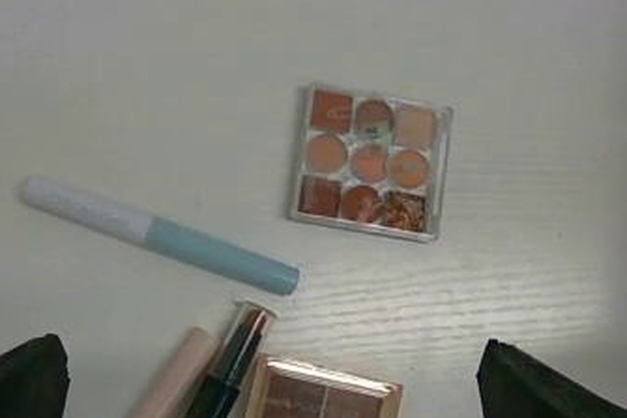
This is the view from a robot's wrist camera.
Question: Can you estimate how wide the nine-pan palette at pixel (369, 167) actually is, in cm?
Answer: roughly 7.1 centimeters

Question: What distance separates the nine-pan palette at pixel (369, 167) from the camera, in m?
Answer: roughly 0.344 meters

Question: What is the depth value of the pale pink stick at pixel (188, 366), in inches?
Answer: roughly 12.6 inches

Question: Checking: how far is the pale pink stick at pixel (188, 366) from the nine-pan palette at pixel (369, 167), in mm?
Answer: roughly 123 millimeters

